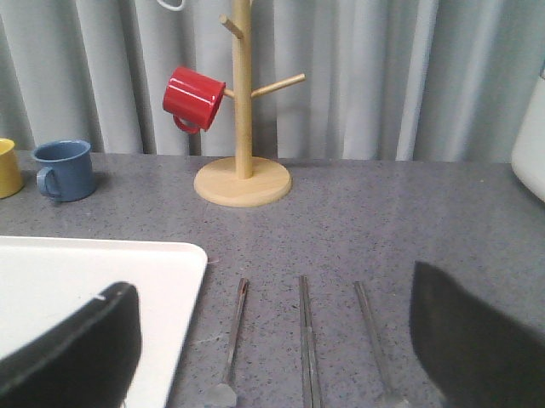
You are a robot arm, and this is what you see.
Relative to the camera, pixel (212, 263) sits at a depth of 48.2 centimeters.
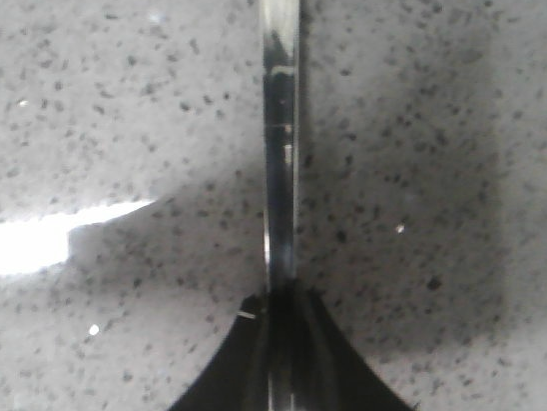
Relative to the camera, pixel (36, 219) sits at a depth of 11.7 centimeters.
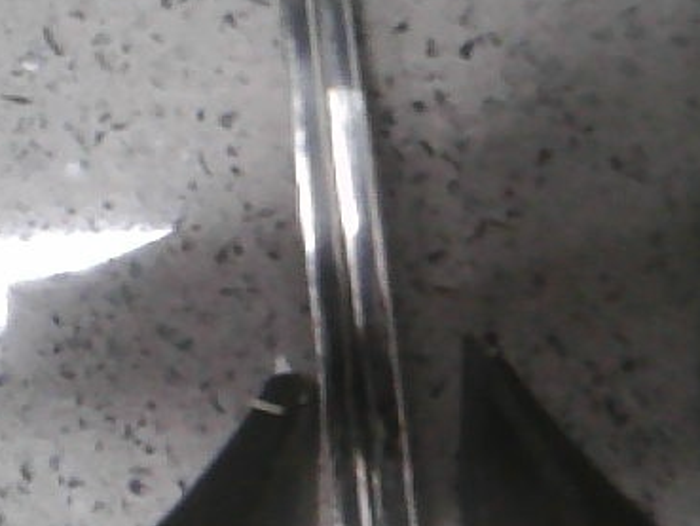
Relative to the camera, pixel (602, 357) sits at a depth of 13.6 centimeters.
